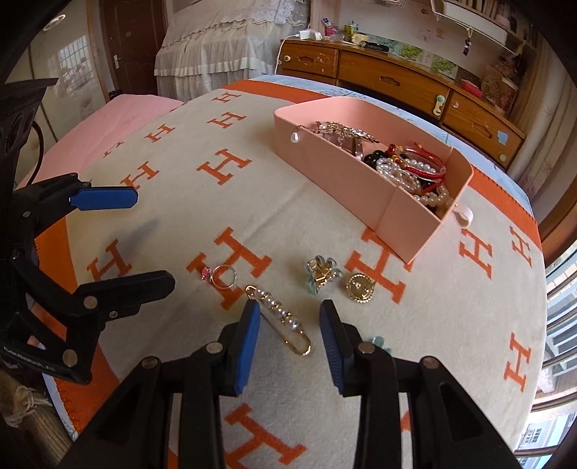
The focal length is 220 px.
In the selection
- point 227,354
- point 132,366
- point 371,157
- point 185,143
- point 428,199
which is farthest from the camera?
point 185,143

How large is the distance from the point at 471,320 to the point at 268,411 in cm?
15.6

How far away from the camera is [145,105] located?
0.713 meters

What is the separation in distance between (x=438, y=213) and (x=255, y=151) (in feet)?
0.609

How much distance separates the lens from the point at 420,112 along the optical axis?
0.639 meters

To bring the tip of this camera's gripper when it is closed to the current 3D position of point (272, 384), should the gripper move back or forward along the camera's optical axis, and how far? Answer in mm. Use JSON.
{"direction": "back", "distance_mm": 25}

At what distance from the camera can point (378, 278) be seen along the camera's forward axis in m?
0.140

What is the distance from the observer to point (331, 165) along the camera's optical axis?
0.157 meters

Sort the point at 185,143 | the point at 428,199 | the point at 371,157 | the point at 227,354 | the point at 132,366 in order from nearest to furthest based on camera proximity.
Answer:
the point at 227,354 < the point at 132,366 < the point at 428,199 < the point at 371,157 < the point at 185,143

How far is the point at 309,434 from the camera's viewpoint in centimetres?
8.8

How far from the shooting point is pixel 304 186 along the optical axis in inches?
7.32

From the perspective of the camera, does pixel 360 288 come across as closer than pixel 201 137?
Yes

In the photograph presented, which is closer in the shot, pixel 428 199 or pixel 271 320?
pixel 271 320

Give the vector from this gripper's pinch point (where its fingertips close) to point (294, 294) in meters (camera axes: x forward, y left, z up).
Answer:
(0.004, -0.002, 0.009)

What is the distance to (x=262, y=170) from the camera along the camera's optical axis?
19.8 cm

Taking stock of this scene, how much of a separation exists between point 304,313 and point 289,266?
1.30 inches

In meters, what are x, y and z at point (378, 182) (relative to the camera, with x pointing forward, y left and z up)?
(0.130, -0.057, 0.043)

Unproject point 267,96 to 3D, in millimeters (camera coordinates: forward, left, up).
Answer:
(320, 39, 268)

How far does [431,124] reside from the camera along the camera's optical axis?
307 mm

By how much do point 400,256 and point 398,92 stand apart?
34.43 inches

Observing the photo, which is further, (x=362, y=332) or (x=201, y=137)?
(x=201, y=137)

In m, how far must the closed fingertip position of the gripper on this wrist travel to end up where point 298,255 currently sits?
0.037

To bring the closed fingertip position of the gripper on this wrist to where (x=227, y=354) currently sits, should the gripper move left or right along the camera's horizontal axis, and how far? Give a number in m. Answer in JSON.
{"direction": "left", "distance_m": 0.024}

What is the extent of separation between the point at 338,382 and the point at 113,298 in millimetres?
101

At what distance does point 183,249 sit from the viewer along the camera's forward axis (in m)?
0.150

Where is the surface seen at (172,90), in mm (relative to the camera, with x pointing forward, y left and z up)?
(1379, 1046, 1417)

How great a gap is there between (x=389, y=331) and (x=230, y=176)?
183 millimetres
